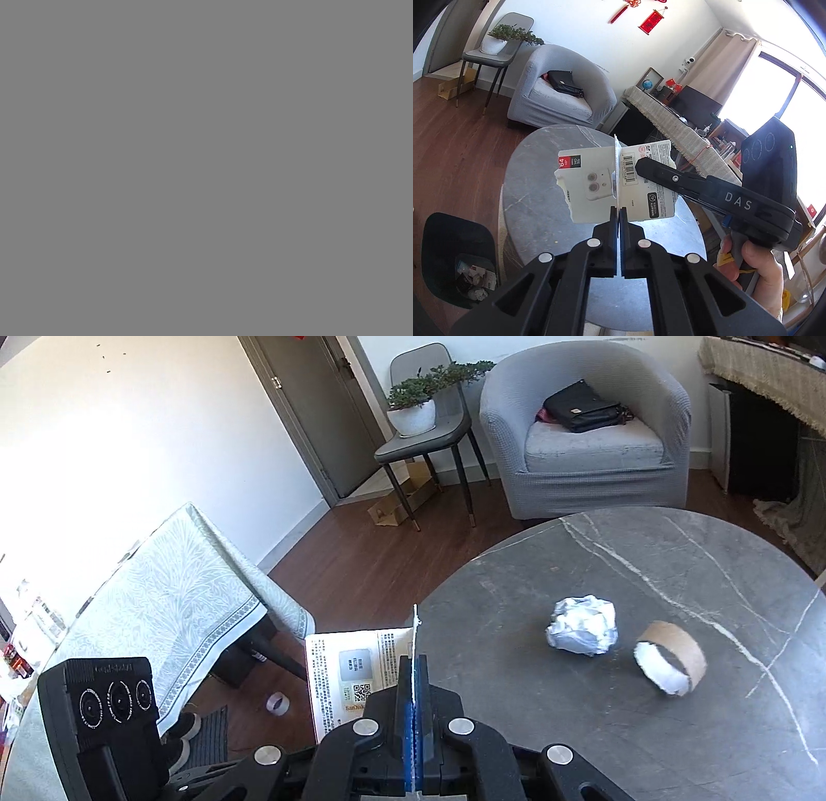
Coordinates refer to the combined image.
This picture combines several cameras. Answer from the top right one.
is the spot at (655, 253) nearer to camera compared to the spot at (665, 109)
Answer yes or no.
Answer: Yes
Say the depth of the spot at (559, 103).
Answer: About 921 millimeters
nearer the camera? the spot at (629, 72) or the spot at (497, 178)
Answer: The spot at (497, 178)
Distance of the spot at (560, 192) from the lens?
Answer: About 215 millimeters
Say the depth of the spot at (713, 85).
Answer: About 1321 millimeters
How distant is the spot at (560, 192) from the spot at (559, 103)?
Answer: About 900 millimeters
